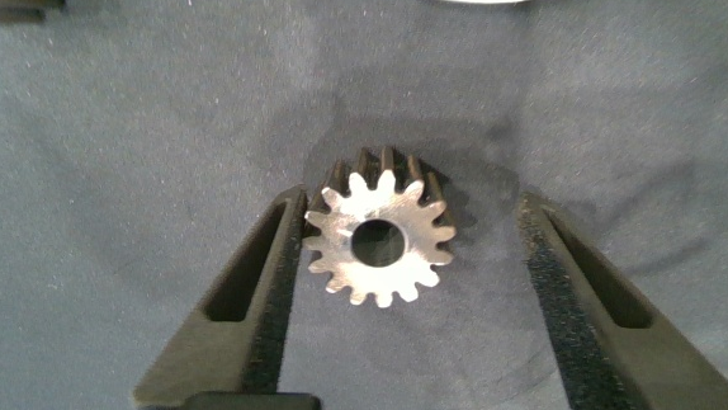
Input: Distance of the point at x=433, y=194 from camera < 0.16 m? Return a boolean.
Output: True
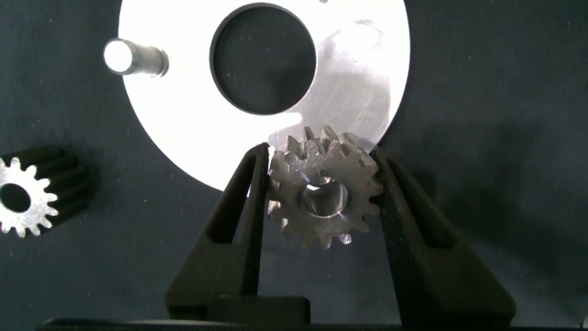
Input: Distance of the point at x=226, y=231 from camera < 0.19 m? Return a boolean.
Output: True
